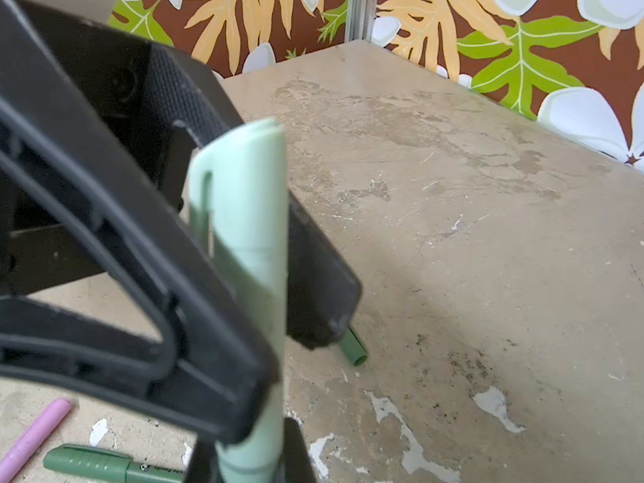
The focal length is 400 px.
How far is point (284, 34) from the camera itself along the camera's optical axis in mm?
718

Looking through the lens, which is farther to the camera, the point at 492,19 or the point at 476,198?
the point at 492,19

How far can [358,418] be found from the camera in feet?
0.96

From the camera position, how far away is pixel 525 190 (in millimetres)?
473

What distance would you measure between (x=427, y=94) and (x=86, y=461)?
23.01 inches

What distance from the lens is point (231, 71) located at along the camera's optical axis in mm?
699

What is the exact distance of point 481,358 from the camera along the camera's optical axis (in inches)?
13.13

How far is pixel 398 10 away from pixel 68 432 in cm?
75.2

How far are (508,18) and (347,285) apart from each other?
2.064 feet

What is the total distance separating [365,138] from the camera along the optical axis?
532mm

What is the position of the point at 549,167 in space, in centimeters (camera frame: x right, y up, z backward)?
(24.1, 7.9, -50.4)

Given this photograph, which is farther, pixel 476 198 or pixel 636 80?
pixel 636 80

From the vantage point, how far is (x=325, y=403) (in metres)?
0.30

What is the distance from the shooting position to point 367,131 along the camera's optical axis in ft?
1.79

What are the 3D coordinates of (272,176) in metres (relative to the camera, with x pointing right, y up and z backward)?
(-0.008, 0.010, -0.064)

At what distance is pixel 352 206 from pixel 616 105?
0.33 m

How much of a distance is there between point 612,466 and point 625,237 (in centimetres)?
21.7

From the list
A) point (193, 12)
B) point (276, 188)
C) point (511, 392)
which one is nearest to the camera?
point (276, 188)

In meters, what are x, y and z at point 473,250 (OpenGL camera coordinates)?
(0.132, -0.006, -0.409)

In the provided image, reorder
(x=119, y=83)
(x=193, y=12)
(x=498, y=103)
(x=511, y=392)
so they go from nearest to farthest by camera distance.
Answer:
(x=119, y=83) → (x=511, y=392) → (x=193, y=12) → (x=498, y=103)

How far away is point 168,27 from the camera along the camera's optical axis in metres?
0.58

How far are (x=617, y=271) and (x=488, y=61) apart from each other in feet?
1.17

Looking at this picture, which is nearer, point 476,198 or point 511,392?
point 511,392
